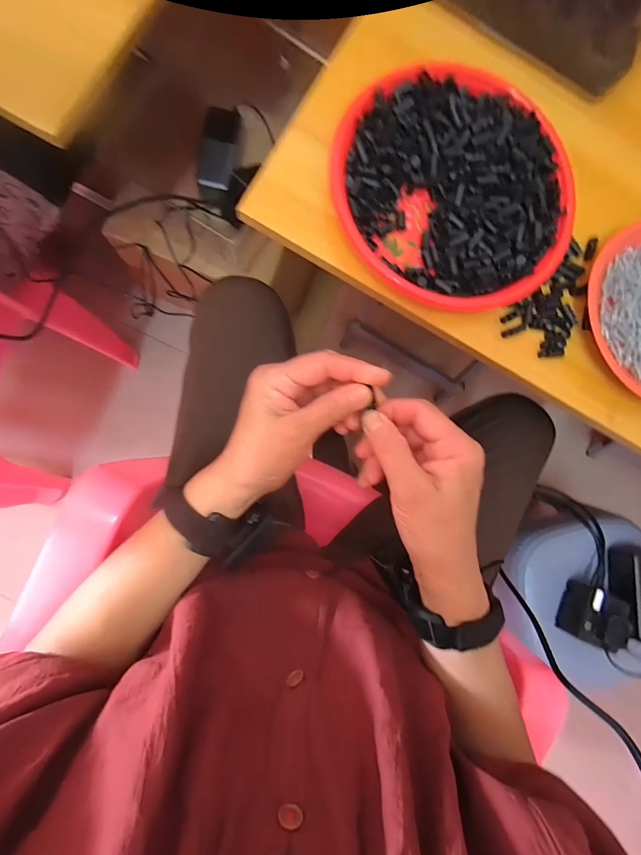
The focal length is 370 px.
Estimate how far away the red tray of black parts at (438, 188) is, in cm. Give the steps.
Edges: (451, 64), (451, 310)
Real size ~ 23.4 cm
Size in the image = 310 - 64 = 246 px
Depth = focal length * real size / size in the image = 370 * 23.4 / 246 = 35.2 cm
